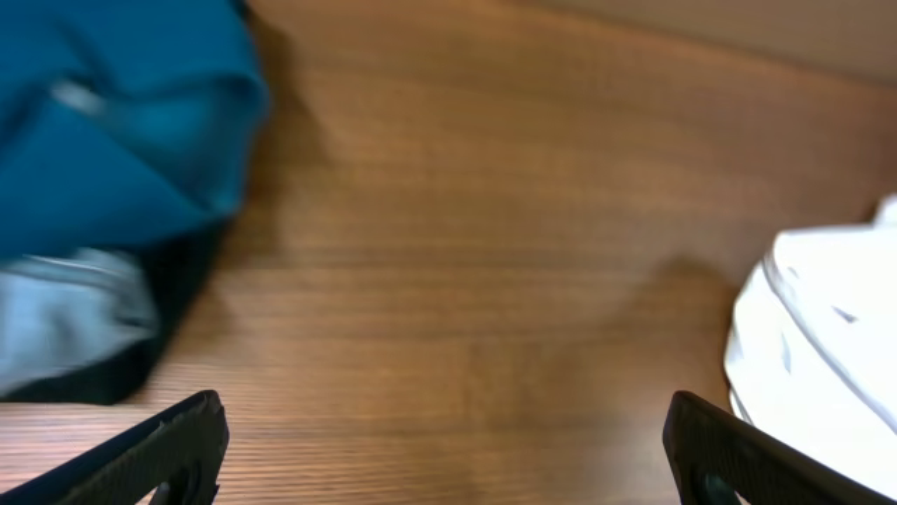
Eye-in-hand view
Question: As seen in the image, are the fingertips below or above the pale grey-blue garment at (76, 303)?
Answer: Below.

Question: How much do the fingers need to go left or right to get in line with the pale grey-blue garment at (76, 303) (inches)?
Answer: 5 inches left.

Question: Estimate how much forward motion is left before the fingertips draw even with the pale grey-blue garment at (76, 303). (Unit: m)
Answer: 0.07 metres.

